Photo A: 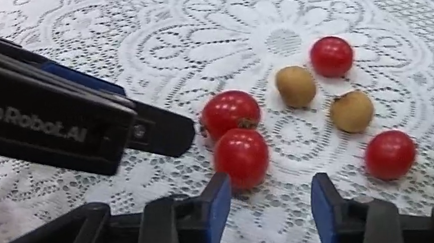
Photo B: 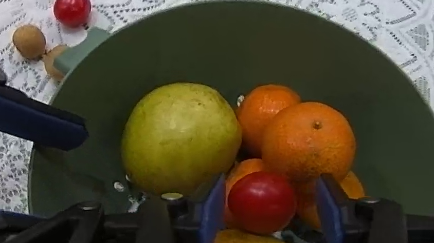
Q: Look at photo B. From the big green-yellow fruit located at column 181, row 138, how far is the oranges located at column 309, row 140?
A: It comes to 6.2 cm.
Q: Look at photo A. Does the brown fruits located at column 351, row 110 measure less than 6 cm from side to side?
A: Yes.
